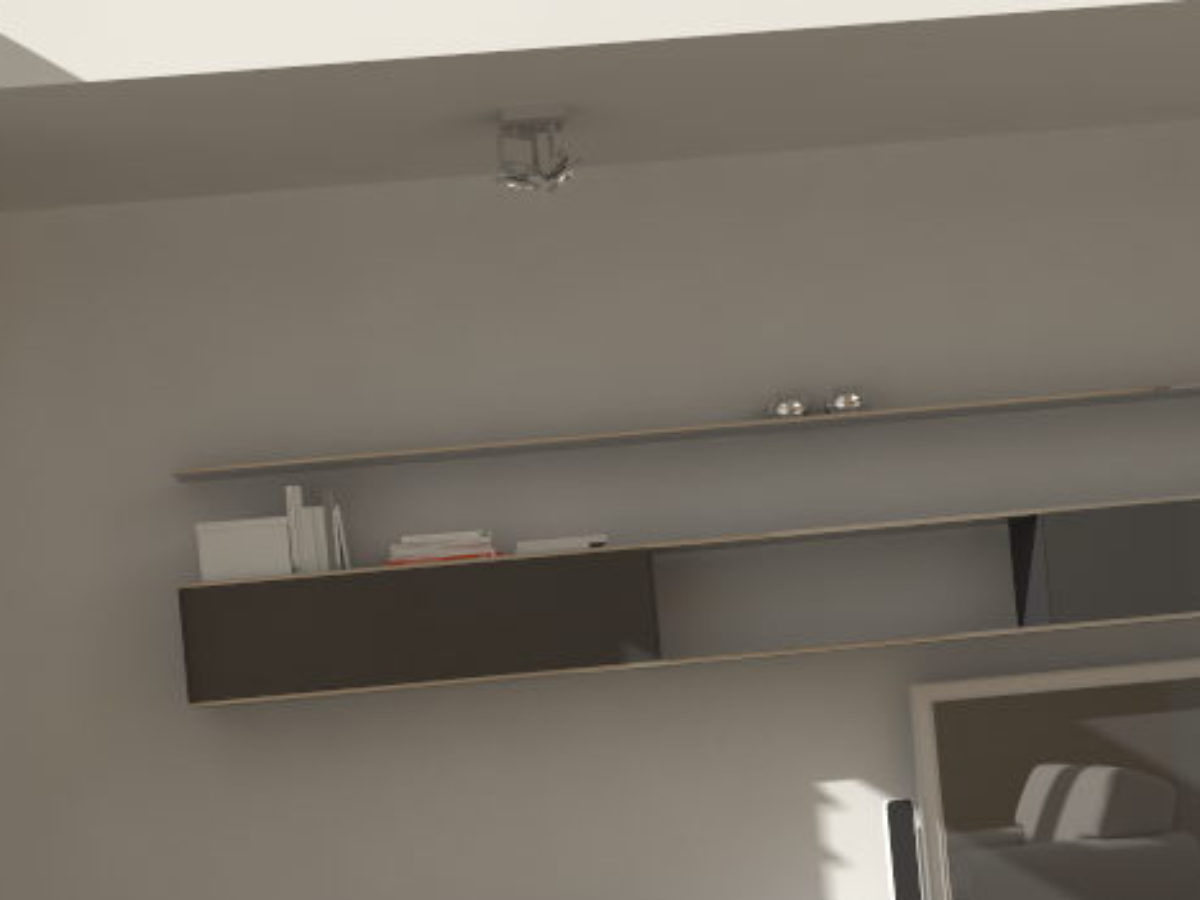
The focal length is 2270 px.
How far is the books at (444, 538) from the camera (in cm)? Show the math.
Endpoints: (397, 540), (492, 538)
True size ≈ 24.5 cm
Size in the image = √((492 - 397)² + (540 - 538)²) = 95 px
Depth = focal length · true size / size in the image = 2270 · 24.5 / 95 = 585.4 cm
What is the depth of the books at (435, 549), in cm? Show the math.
Endpoints: (390, 554), (493, 546)
True size ≈ 26.8 cm
Size in the image = √((493 - 390)² + (554 - 546)²) = 103 px
Depth = focal length · true size / size in the image = 2270 · 26.8 / 103 = 590.6 cm
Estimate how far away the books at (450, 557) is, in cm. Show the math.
Endpoints: (387, 561), (497, 554)
True size ≈ 28.5 cm
Size in the image = √((497 - 387)² + (561 - 554)²) = 110 px
Depth = focal length · true size / size in the image = 2270 · 28.5 / 110 = 588.1 cm
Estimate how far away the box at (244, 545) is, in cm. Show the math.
Endpoints: (198, 553), (289, 544)
True size ≈ 23.3 cm
Size in the image = √((289 - 198)² + (553 - 544)²) = 91 px
Depth = focal length · true size / size in the image = 2270 · 23.3 / 91 = 581.2 cm
